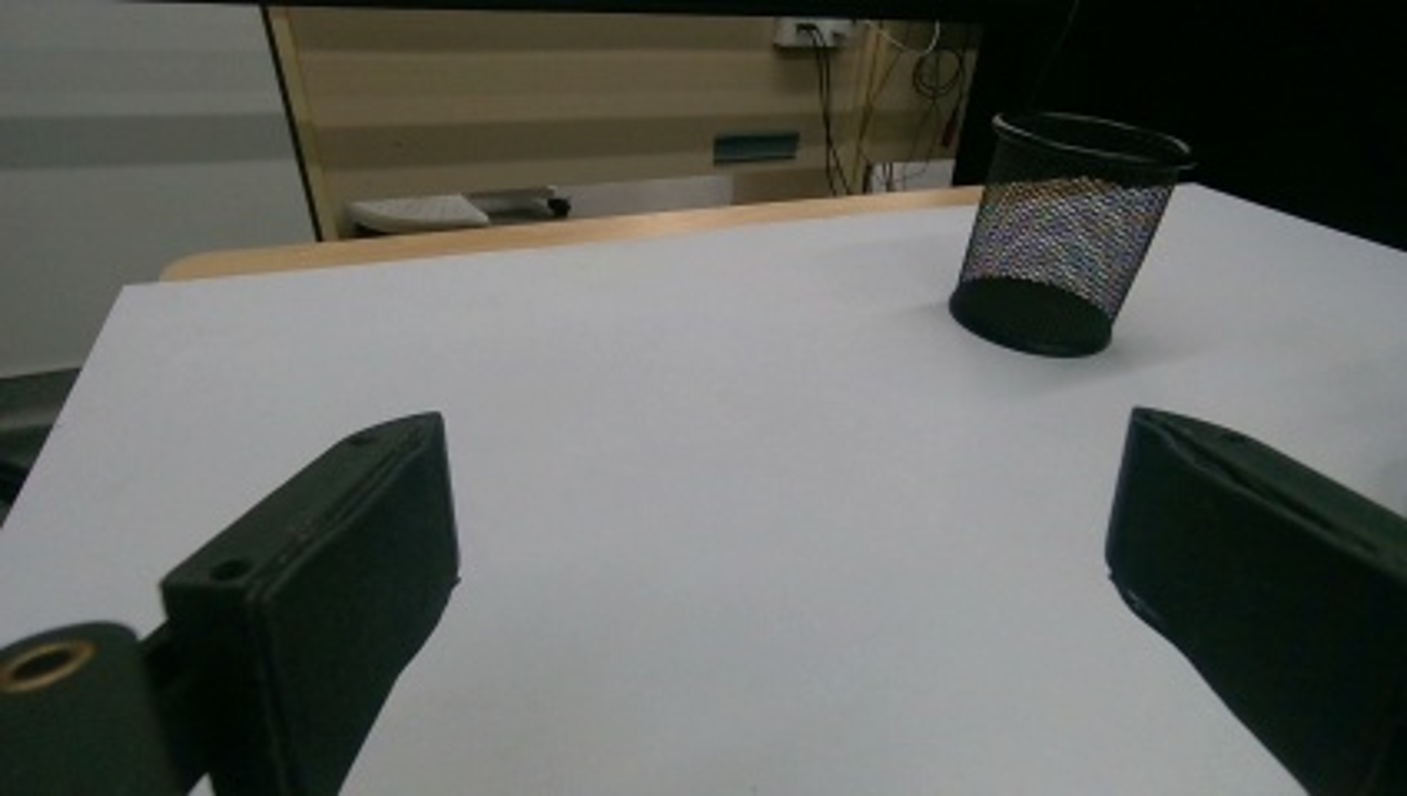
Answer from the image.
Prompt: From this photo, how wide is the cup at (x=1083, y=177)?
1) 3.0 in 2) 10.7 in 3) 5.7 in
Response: 1)

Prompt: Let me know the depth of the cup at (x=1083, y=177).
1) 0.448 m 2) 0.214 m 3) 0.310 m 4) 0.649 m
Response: 3)

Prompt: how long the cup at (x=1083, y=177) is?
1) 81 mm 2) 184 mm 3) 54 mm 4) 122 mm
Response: 4)

